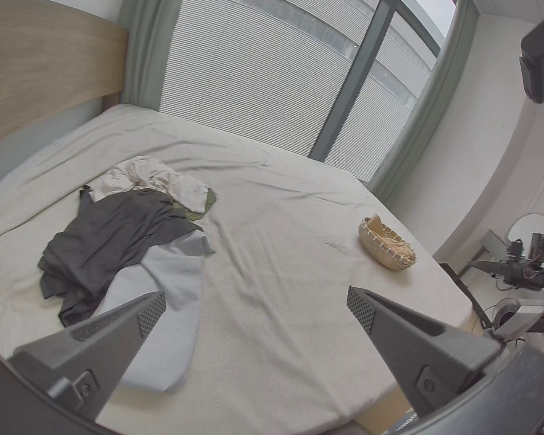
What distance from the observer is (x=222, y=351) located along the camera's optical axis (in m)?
0.29

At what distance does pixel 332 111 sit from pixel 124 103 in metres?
1.59

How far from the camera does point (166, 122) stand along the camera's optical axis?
908 mm

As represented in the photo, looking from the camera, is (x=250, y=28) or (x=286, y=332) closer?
(x=286, y=332)

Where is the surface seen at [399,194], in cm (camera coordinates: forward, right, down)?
(197.6, 143.0, -22.4)

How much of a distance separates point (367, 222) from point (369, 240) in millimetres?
158

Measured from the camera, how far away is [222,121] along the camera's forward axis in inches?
50.74

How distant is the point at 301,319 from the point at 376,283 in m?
0.33

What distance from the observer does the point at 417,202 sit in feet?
5.96

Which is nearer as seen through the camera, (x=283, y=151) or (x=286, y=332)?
(x=286, y=332)

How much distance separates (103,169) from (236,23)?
1.25m

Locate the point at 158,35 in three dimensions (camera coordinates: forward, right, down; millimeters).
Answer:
(702, -627, -1023)

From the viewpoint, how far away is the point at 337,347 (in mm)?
377

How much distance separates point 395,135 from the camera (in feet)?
5.60

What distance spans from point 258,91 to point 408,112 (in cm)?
152.8

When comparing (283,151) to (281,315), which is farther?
(283,151)

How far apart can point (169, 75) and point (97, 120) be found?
645 mm

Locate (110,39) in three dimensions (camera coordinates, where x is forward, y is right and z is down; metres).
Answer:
(0.518, -0.786, -0.866)

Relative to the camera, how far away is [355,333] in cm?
42.4

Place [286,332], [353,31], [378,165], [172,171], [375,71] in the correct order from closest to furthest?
[286,332] → [172,171] → [353,31] → [375,71] → [378,165]

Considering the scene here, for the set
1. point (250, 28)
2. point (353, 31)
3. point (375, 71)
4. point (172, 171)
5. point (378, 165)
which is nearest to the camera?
point (172, 171)

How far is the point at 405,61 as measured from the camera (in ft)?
4.11

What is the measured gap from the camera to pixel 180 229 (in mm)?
407
